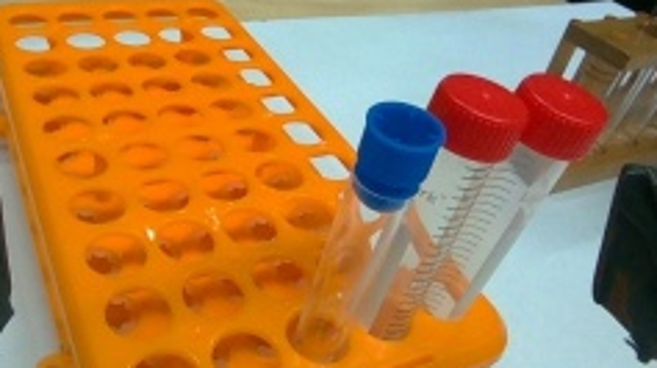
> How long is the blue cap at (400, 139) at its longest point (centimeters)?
Somewhere around 2 cm.
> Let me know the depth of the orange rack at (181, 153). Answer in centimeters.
I'd say 23 cm.
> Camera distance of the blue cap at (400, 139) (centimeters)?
The depth is 13 cm.
